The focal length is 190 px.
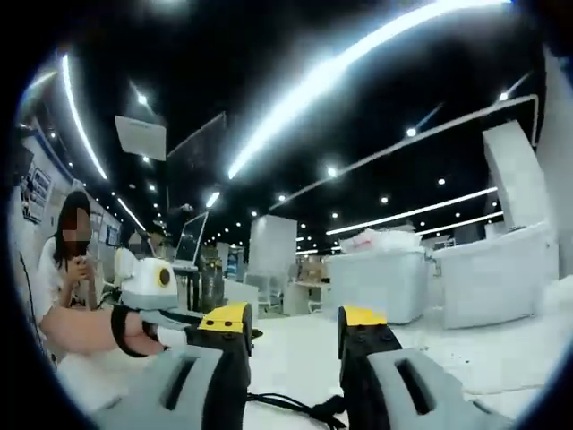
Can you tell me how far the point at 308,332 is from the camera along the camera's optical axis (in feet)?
1.77

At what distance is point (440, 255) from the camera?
16.86 inches

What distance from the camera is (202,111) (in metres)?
2.13

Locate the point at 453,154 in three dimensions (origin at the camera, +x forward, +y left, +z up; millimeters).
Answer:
(2652, -3011, 1192)

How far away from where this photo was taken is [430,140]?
8.375 ft

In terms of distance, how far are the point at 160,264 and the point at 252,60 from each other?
7.390 ft

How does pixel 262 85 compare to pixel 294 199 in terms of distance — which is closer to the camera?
pixel 262 85

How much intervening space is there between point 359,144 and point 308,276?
317.9 cm

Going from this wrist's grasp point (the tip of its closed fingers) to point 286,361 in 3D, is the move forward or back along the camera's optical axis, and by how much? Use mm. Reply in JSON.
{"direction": "forward", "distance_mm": 188}

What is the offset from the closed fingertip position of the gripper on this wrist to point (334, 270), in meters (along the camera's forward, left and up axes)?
(0.673, -0.142, -0.189)

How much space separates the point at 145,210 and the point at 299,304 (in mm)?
5605

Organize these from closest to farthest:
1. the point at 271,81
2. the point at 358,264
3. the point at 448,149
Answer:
the point at 358,264, the point at 271,81, the point at 448,149

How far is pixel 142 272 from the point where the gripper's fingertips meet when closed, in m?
0.20

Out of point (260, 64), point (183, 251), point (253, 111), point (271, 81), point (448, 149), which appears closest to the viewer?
point (183, 251)

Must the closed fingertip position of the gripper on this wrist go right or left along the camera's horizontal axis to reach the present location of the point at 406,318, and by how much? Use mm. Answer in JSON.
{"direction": "right", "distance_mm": 356}

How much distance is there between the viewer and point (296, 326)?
2.022 feet

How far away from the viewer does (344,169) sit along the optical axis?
3.47 meters

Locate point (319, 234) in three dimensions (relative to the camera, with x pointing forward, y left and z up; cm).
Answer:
(594.4, -62.2, -59.3)

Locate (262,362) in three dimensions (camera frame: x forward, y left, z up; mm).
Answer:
(300, 76, -304)

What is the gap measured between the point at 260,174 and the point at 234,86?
2.29 m

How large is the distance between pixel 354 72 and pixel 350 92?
13.36 inches

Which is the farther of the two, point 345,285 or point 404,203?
point 404,203

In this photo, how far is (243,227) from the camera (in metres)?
5.97

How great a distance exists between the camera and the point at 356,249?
779 millimetres

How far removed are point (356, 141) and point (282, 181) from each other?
1949 mm

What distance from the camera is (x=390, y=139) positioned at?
270.5 centimetres

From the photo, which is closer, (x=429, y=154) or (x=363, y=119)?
(x=363, y=119)
